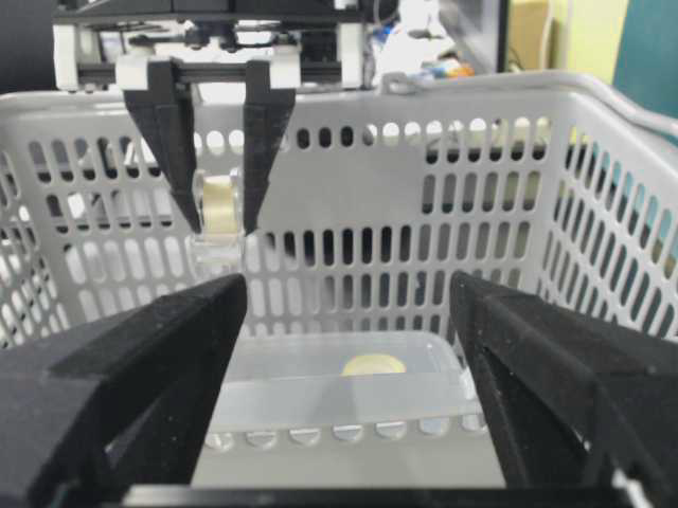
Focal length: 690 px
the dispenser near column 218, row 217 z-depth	33.9 centimeters
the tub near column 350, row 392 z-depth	25.6 centimeters
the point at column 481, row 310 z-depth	13.0 centimeters
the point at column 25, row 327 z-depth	43.7 centimeters
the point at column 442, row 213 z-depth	46.0 centimeters
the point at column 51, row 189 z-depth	44.6 centimeters
